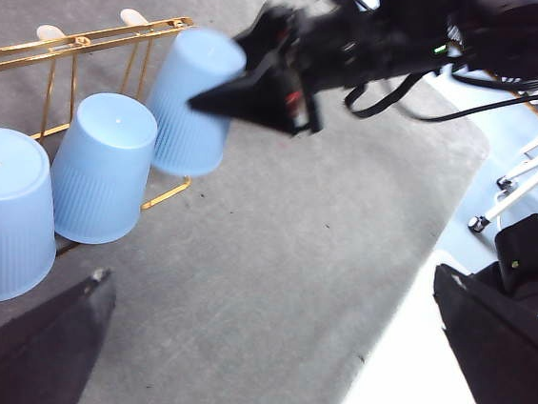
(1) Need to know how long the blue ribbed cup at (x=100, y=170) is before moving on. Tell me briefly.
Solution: About 12.7 cm.
